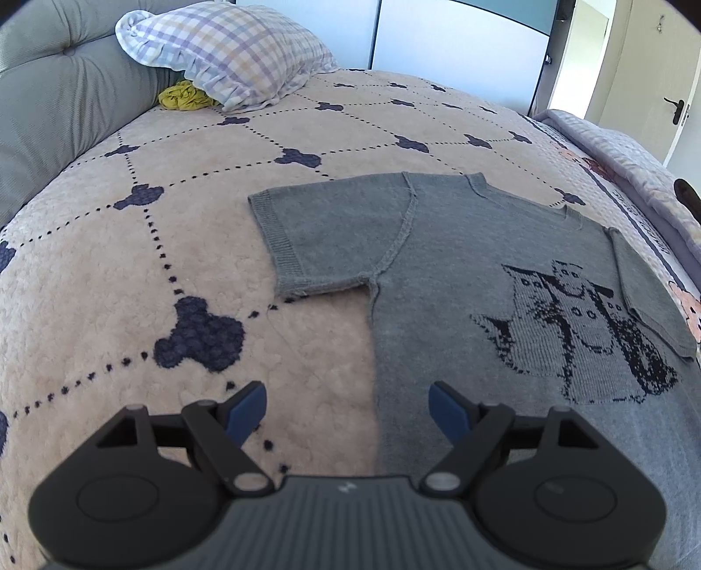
**Locate a peach blanket and estimate the distance from the camera (centimeters). If it isn't there, say 'NOT_FOUND'.**
(132, 285), 21.7 centimeters

**Where in the image do you see the plaid pillow, and how far from the camera (in centimeters)? If it isn't there, say 'NOT_FOUND'.**
(224, 53), 47.1 centimeters

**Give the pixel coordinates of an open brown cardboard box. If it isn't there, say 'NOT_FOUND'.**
NOT_FOUND

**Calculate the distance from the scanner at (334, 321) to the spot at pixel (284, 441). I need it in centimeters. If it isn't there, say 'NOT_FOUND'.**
NOT_FOUND

